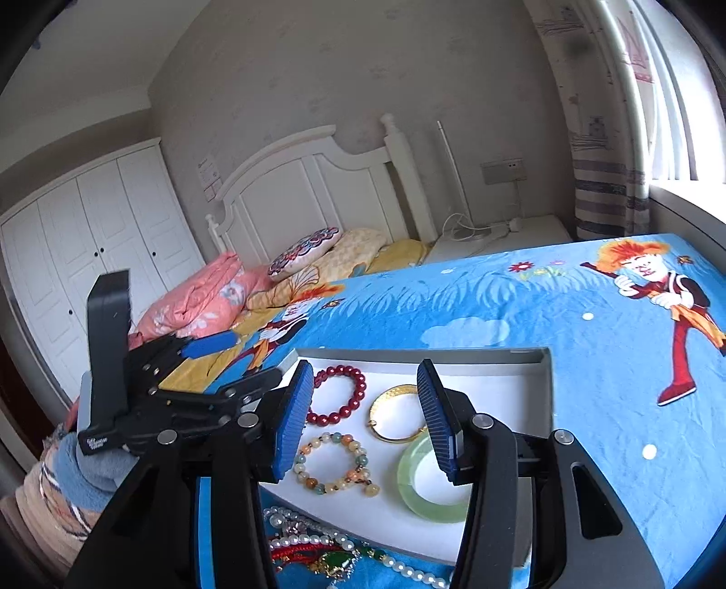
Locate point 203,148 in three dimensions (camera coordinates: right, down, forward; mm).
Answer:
(-1146, -1076, 1532)

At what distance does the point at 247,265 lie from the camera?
1.850 m

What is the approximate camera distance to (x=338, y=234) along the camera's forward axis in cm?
121.1

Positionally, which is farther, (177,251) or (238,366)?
(177,251)

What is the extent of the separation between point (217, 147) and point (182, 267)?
3.447ft

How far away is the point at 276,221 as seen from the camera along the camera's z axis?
152.1 centimetres

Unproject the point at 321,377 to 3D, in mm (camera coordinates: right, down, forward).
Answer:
(-49, 89, 310)

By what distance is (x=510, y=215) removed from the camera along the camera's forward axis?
39.20 inches

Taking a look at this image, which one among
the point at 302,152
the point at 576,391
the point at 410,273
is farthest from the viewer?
the point at 302,152

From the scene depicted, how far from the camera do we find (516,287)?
0.337 metres

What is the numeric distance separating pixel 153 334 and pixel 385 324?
1226 millimetres

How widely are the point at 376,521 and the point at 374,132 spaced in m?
1.271

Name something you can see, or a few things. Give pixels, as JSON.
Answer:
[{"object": "green pendant", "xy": [338, 562]}]

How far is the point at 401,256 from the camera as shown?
106.9cm

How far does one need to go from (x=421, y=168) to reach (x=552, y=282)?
91.7cm

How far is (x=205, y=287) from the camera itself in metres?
1.106

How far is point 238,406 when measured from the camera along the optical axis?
16.3cm

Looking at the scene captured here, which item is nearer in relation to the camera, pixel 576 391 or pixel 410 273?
pixel 576 391
